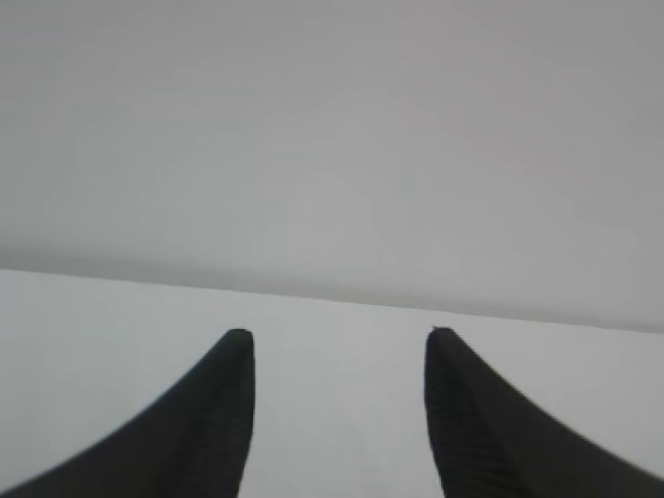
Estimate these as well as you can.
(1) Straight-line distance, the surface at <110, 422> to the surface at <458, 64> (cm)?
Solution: around 31.0 cm
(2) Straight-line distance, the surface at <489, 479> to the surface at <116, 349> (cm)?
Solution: around 27.1 cm
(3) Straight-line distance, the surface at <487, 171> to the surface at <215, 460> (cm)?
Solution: around 38.9 cm
